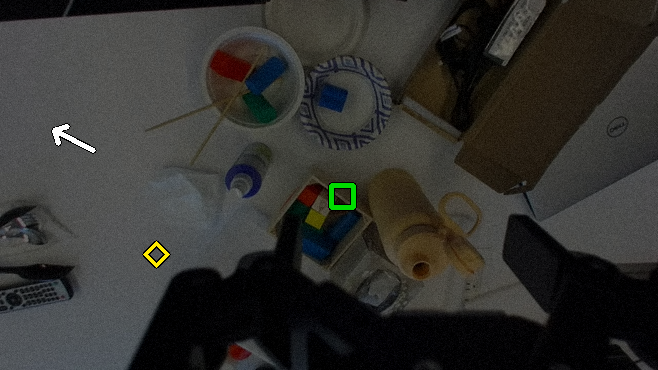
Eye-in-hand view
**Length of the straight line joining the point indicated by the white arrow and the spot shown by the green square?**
492 millimeters.

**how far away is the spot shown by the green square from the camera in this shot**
647 millimeters.

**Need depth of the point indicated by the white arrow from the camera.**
627 millimeters.

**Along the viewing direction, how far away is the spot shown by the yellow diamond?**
715 millimeters.

